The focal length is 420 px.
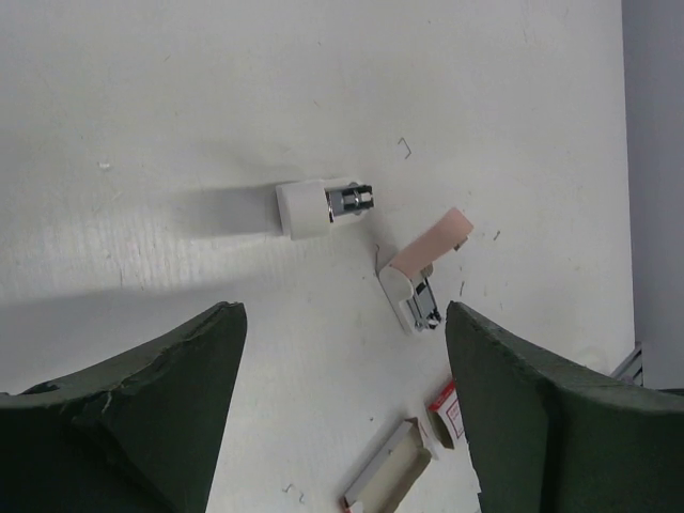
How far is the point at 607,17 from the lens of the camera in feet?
1.76

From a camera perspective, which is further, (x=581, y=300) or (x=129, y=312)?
(x=581, y=300)

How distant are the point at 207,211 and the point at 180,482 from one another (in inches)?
5.23

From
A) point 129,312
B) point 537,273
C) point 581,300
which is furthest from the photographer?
point 581,300

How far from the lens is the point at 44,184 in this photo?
16.0 centimetres

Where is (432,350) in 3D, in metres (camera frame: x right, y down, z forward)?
(0.067, 0.067, 0.315)

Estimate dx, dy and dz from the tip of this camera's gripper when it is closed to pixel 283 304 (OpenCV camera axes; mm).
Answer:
(-32, 6, 81)

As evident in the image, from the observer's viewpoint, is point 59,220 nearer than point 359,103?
Yes

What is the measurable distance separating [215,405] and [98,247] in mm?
96

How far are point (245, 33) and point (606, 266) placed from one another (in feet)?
1.75

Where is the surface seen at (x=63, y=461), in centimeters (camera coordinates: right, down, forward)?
(-3.9, 2.8, 5.9)

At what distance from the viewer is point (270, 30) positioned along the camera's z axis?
0.22 m

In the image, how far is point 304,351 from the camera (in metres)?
0.24

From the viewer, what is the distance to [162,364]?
0.294ft

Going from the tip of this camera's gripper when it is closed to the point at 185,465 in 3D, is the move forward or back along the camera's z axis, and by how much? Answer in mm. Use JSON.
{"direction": "back", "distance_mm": 50}

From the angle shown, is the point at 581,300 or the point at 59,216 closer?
the point at 59,216

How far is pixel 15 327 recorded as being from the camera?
155mm

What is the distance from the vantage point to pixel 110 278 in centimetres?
17.5

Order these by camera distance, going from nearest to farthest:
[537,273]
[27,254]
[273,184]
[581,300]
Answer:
[27,254], [273,184], [537,273], [581,300]

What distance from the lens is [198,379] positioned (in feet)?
0.35

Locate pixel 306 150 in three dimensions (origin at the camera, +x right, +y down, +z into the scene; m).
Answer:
(-0.021, -0.063, 0.238)

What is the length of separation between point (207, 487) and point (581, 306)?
1.646 ft

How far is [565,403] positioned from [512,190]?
35.5cm

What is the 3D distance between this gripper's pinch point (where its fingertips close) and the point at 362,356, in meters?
0.13

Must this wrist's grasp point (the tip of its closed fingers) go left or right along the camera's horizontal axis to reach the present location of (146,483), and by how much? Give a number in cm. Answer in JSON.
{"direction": "left", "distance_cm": 3.8}

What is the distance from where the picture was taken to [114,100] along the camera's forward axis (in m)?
0.17

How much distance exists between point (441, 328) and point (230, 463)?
18.1 centimetres
